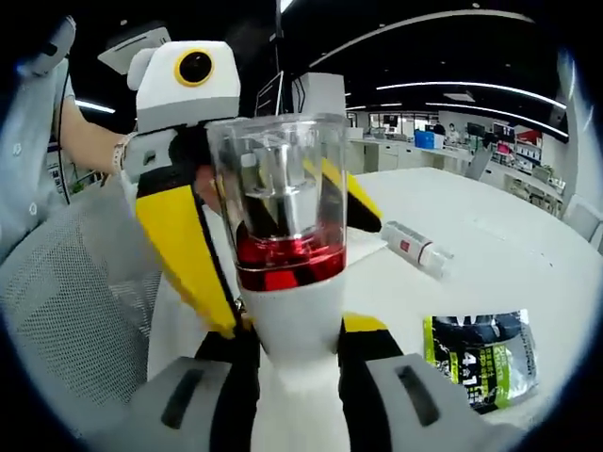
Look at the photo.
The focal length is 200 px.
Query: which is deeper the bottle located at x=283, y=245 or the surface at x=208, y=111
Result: surface at x=208, y=111
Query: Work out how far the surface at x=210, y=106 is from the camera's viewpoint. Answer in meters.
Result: 0.11
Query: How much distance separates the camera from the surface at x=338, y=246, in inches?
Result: 3
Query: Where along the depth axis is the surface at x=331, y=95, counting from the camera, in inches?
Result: 155
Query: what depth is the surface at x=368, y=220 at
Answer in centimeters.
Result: 10
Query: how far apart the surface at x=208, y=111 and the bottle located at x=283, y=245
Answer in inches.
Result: 4
